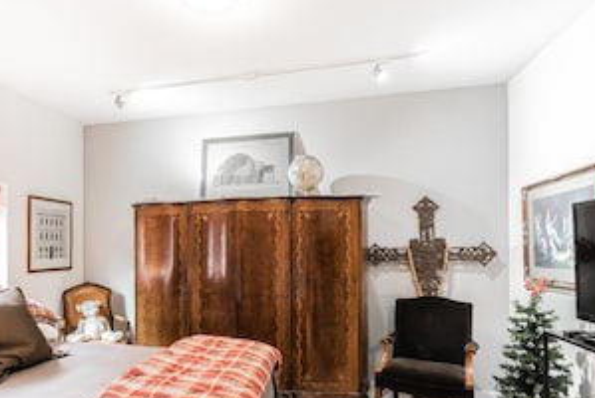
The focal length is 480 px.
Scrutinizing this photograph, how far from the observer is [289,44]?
3413 millimetres

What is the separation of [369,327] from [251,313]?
116 centimetres

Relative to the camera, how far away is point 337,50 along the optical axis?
3.59 metres

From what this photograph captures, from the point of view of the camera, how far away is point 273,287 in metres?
4.04

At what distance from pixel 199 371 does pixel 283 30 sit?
2.12 meters

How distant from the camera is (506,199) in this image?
183 inches

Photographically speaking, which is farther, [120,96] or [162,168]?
[162,168]

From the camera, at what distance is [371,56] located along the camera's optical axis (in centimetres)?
375

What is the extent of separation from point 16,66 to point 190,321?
8.09 feet

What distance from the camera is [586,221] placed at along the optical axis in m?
2.75

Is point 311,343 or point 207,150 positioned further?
point 207,150

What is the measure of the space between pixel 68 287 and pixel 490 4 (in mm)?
4007

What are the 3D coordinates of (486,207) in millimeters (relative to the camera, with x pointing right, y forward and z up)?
(1496, 4663, -112)

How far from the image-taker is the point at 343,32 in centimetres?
332

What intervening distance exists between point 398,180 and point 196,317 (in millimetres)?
2193

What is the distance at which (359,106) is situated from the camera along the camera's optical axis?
480 centimetres

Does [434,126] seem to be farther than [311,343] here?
Yes

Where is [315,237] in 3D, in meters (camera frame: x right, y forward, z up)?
(0.09, 4.10, -0.33)

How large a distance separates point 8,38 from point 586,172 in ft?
11.6

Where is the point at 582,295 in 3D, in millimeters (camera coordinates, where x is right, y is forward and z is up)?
(1335, 2799, -503)

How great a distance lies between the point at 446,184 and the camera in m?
4.70
